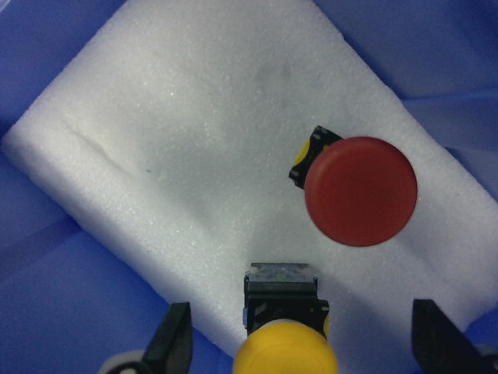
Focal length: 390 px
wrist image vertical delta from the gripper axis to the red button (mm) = up 56
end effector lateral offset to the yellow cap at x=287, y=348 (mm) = left 6
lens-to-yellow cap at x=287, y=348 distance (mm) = 138
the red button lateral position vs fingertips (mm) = right 18
